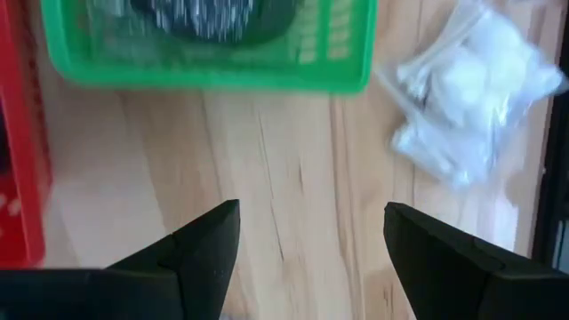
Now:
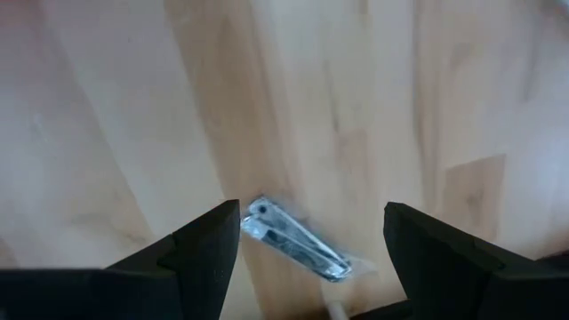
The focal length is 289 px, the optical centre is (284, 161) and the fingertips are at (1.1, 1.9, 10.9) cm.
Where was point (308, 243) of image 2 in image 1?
out of view
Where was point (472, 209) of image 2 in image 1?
[387, 301]
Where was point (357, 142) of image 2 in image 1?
[298, 265]
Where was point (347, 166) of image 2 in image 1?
[291, 285]
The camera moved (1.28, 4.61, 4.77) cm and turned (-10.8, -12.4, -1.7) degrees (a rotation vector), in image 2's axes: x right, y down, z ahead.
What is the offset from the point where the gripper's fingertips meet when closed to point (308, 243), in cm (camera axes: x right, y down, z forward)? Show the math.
Same point in image 1: out of view, so can't triangulate
Estimated depth ~ 17.2 cm
Right of the camera = (x - centre x) * depth / focal length = (308 - 284) * 17.2 / 289 = 1.4 cm
Down from the camera = (y - centre y) * depth / focal length = (243 - 161) * 17.2 / 289 = 4.9 cm
Offset = (right, down, depth) - fingertips = (1.4, 4.9, 17.2) - (1.1, 1.9, 10.9) = (0.3, 3.0, 6.3) cm
Would the fingertips close on that exact spot? no
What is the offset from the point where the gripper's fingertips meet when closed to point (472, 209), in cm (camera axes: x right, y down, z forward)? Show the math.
Same point in image 1: (387, 301)
Lens distortion: small
Without the rotation = (387, 301) rotated by (10.8, 12.4, 1.7) degrees = (450, 253)
Parallax in y = 253 - 209 = 44 px
Pixels from centre = 253 - 161 = 92 px
Depth = (focal length * move down - pixels from centre * move ahead) / parallax = (289 * 4.61 - 92 * 4.77) / 44 = (1332.29 - 438.84) / 44 = 893.45 / 44 = 20.3 cm
Right of the camera ~ 13.4 cm
Down from the camera ~ 3.4 cm
Offset = (right, down, depth) - fingertips = (13.4, 3.4, 20.3) - (1.1, 1.9, 10.9) = (12.3, 1.5, 9.4) cm
Would the fingertips close on that exact spot? no
